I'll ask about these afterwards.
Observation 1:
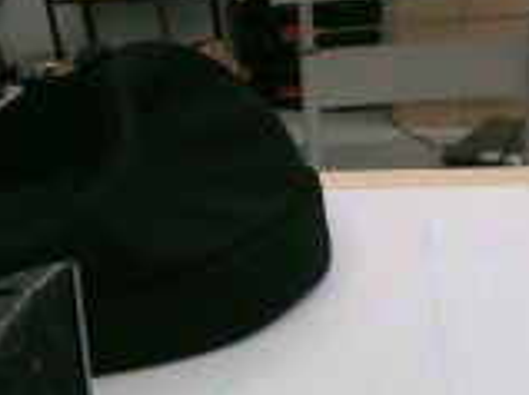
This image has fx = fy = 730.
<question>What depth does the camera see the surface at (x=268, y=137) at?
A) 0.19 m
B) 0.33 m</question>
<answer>B)</answer>
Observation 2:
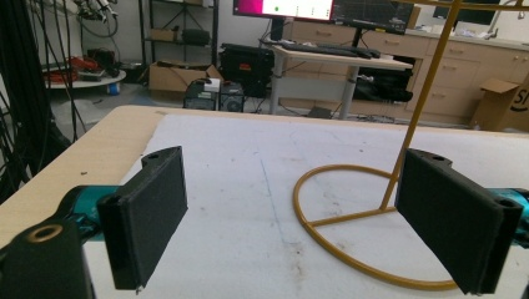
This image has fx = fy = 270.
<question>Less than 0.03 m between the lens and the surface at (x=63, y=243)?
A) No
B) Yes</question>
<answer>A)</answer>
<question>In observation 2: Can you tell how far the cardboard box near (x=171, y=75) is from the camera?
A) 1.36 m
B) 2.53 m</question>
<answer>B)</answer>
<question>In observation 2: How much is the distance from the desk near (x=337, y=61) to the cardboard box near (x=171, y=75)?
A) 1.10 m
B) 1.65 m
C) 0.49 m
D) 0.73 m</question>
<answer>B)</answer>
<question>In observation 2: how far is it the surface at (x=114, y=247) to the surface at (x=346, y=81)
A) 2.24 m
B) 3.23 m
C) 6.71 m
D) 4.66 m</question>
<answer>A)</answer>
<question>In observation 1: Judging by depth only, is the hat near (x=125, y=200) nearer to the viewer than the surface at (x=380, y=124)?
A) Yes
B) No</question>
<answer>A)</answer>
